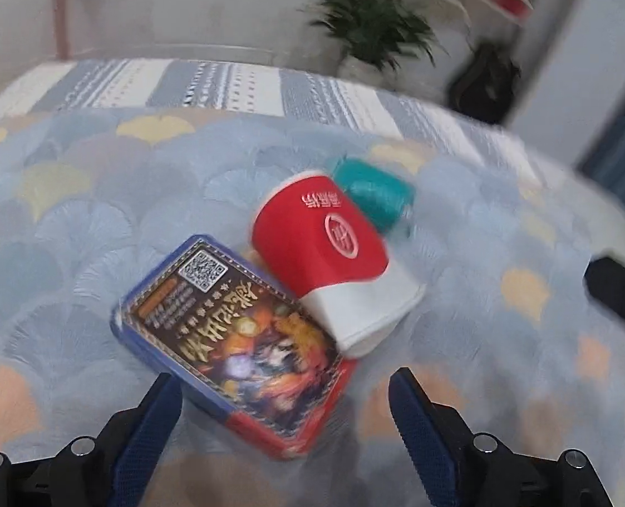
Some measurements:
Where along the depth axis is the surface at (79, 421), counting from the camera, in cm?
The distance between the lens and the surface at (79, 421) is 9.8 cm.
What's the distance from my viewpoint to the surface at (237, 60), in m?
The depth of the surface at (237, 60) is 1.352 m.
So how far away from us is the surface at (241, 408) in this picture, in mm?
The estimated depth of the surface at (241, 408) from the camera is 105 mm.
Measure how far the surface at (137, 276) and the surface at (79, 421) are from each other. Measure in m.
The actual distance between the surface at (137, 276) and the surface at (79, 421) is close to 0.073 m.
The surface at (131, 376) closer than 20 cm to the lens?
yes
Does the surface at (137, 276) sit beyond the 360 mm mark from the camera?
no
